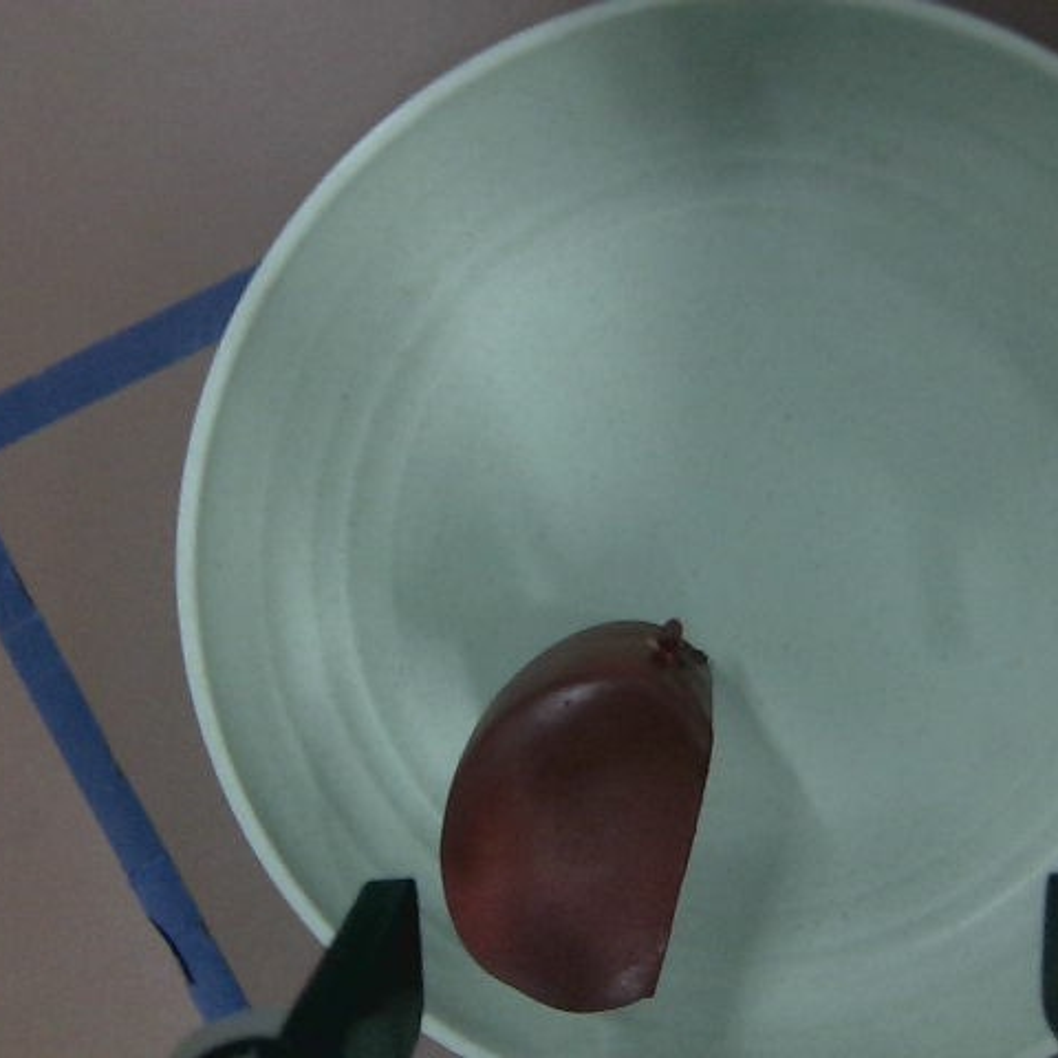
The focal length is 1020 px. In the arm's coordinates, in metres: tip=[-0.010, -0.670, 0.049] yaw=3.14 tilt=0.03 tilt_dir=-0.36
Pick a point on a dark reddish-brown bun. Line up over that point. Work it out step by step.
Dark reddish-brown bun: at (580, 818)
Going straight down, the gripper lands at: (714, 806)
Error right in the image ≈ -0.022 m
Error up in the image ≈ 0.012 m
Image right, in the arm's axes = (cos(yaw), sin(yaw)) = (cos(3.14), sin(3.14)) = (-1.000, 0.002)
Image up, in the arm's axes = (-sin(yaw), cos(yaw)) = (-0.002, -1.000)
Move = error right * image right + error up * image up = -0.022 * (-1.000, 0.002) + 0.012 * (-0.002, -1.000) = (0.022, -0.012) m
Goal = tip + move = (-0.010, -0.670) + (0.022, -0.012) = (0.012, -0.682) m
Distance to move = sqrt(0.022^2 + (-0.012)^2) = 0.025 m
Lined up before moving (within 0.02 m)? 0.025 >= 0.02, so no
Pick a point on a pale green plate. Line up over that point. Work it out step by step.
Pale green plate: at (818, 397)
Going straight down, the gripper lands at: (714, 806)
Error right in the image ≈ 0.021 m
Error up in the image ≈ 0.079 m
Image right, in the arm's axes = (cos(yaw), sin(yaw)) = (cos(3.14), sin(3.14)) = (-1.000, 0.002)
Image up, in the arm's axes = (-sin(yaw), cos(yaw)) = (-0.002, -1.000)
Move = error right * image right + error up * image up = 0.021 * (-1.000, 0.002) + 0.079 * (-0.002, -1.000) = (-0.021, -0.079) m
Goal = tip + move = (-0.010, -0.670) + (-0.021, -0.079) = (-0.031, -0.749) m
Distance to move = sqrt((-0.021)^2 + (-0.079)^2) = 0.082 m
Lined up before moving (within 0.02 m)? 0.082 >= 0.02, so no
